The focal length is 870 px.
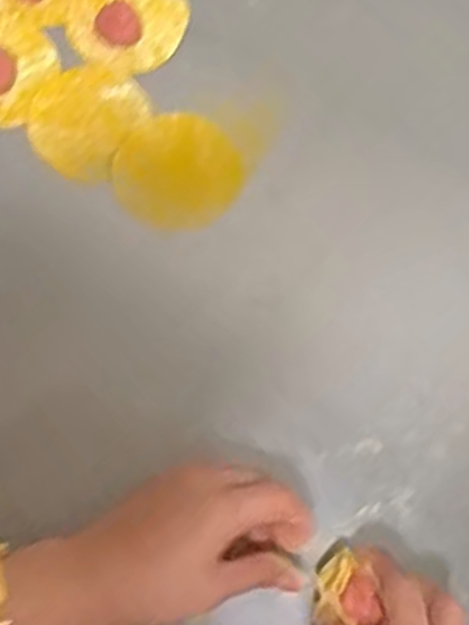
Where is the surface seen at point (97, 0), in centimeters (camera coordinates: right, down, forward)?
(-9.8, -22.3, 59.4)

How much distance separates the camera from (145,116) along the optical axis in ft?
1.895

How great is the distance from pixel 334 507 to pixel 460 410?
0.096m

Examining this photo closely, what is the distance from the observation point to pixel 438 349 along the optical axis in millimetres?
557

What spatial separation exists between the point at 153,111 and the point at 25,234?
12.1 cm

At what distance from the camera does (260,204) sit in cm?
55.8

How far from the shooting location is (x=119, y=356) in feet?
1.801

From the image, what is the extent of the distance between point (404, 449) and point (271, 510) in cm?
11.0

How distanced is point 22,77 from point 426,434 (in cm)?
34.8

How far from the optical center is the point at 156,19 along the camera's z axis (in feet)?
1.941

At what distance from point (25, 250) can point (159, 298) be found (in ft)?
0.297

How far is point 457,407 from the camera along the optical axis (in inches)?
21.90

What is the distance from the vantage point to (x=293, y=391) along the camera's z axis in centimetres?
54.8

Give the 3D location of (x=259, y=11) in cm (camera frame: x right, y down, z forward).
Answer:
(1.9, -22.1, 61.6)

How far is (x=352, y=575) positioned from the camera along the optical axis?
494 mm

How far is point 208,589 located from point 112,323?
16.4 cm

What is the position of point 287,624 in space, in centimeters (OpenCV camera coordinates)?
(2.8, 16.7, 52.6)

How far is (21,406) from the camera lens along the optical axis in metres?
0.539
